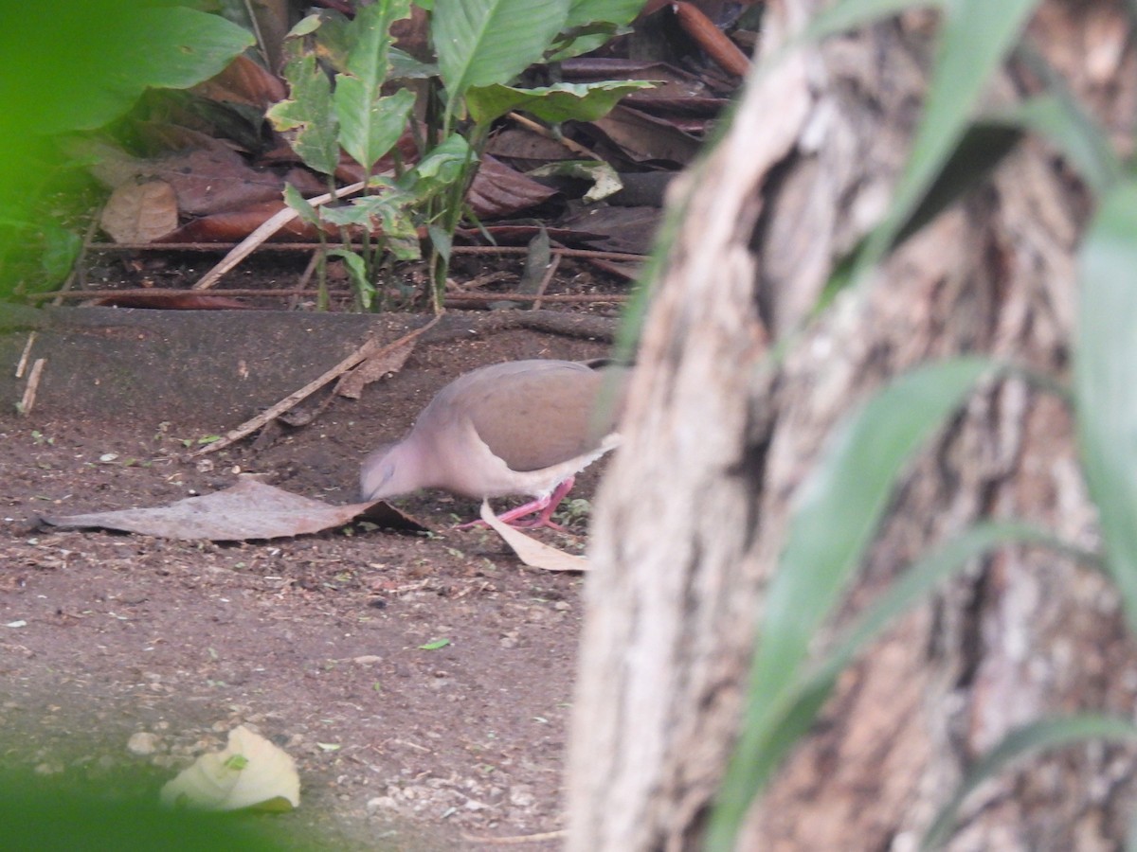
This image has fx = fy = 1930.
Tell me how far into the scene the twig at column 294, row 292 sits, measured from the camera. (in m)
1.636 meters.

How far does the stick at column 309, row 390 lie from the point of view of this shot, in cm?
151.1 centimeters.

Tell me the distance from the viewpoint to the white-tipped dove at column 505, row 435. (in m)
1.424 meters.

